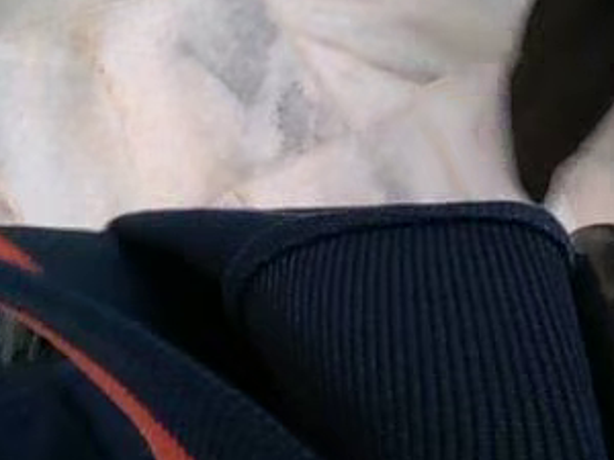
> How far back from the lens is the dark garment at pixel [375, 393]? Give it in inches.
Around 2.5 inches
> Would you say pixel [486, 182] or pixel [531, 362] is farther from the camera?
Pixel [486, 182]
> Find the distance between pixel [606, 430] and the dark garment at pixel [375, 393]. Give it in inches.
Around 0.7 inches
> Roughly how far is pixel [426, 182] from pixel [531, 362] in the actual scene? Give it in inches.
Around 32.8 inches
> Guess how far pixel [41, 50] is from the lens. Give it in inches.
Around 35.8 inches
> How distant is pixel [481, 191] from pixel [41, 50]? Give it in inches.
Around 18.9 inches
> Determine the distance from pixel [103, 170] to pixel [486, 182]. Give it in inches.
Around 15.6 inches
